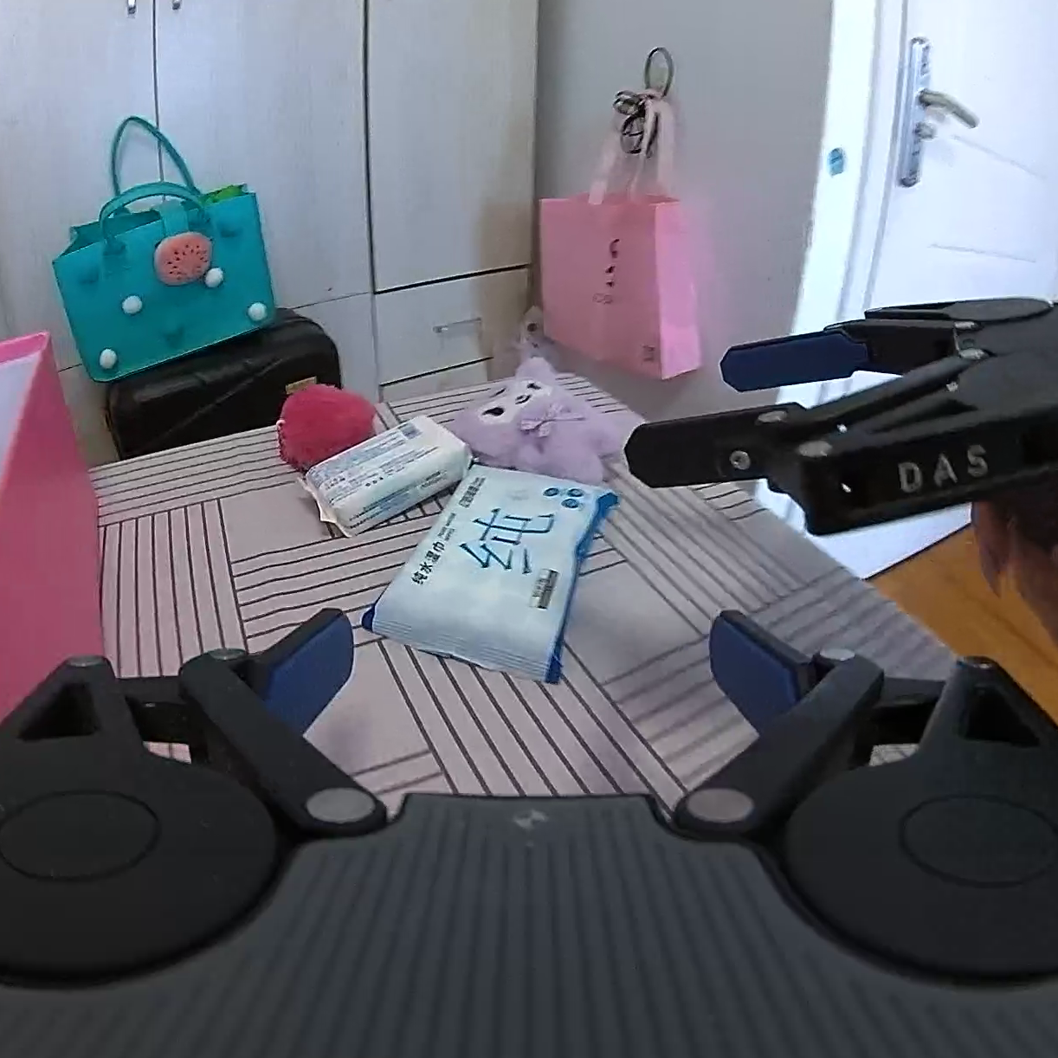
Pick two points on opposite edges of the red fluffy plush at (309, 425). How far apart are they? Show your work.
True size ≈ 5.7 cm
Edges: (279, 441), (364, 398)
Size in pixels = √((364 − 279)² + (441 − 398)²) = 95 px
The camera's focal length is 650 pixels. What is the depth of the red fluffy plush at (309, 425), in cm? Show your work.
Depth = focal length × true size ÷ size in pixels = 650 × 5.7 ÷ 95 = 39.0 cm
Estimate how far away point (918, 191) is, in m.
0.746
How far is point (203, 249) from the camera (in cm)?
73.7
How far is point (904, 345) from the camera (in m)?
0.191
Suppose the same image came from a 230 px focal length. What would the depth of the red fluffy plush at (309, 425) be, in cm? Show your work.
Depth = focal length × true size ÷ size in pixels = 230 × 5.7 ÷ 95 = 13.8 cm
